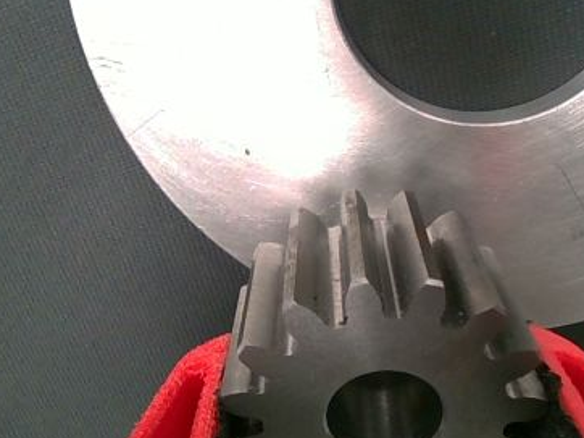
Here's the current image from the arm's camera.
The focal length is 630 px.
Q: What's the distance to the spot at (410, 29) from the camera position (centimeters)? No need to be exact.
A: About 10 cm from the camera.
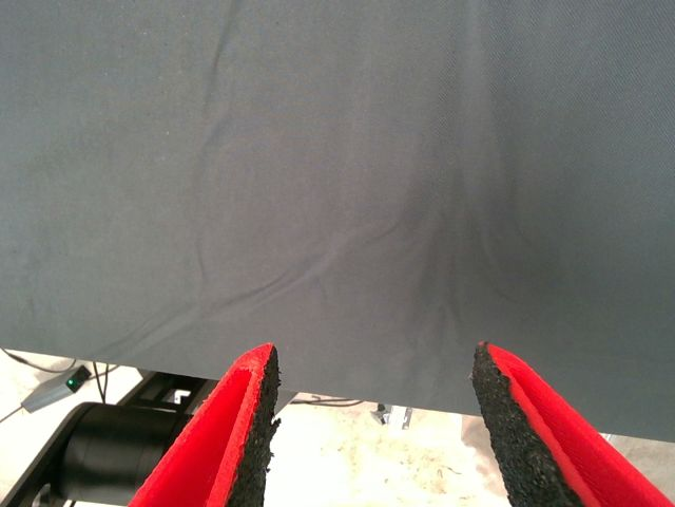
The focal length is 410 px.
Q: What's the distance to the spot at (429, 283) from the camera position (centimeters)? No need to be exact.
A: About 27 cm from the camera.
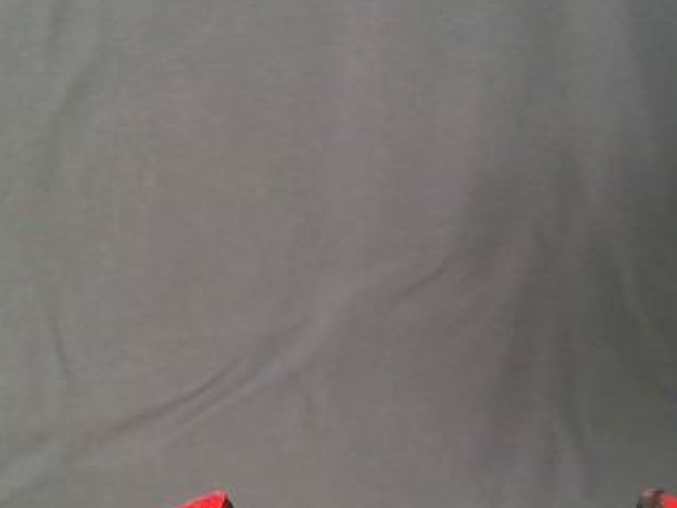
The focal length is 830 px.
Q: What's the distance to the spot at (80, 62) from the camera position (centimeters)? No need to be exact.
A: About 24 cm from the camera.
